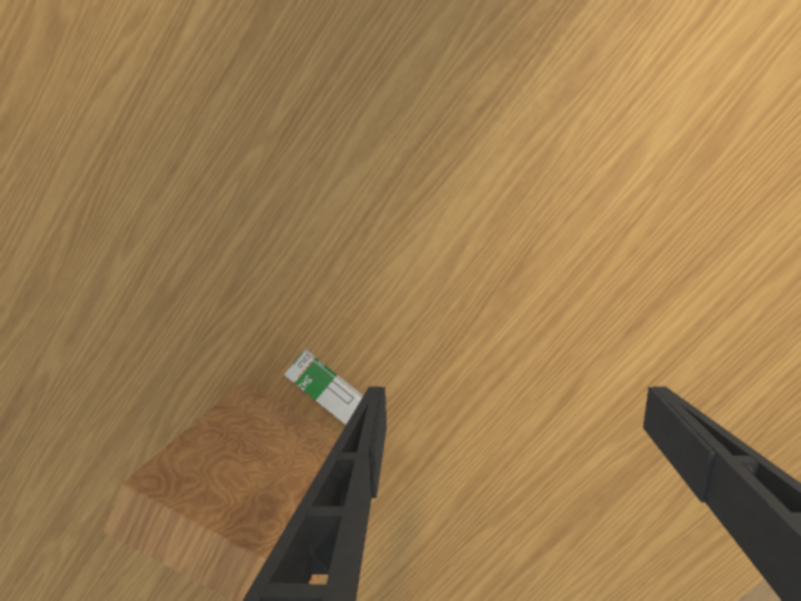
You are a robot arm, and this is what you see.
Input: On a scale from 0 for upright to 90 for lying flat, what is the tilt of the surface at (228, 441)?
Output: 0 deg
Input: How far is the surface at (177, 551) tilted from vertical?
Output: 90 deg
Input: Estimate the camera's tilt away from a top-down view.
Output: 14 deg
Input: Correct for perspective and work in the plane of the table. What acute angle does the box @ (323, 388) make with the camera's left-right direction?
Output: 39 deg
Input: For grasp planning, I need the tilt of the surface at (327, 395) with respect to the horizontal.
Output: 0 deg
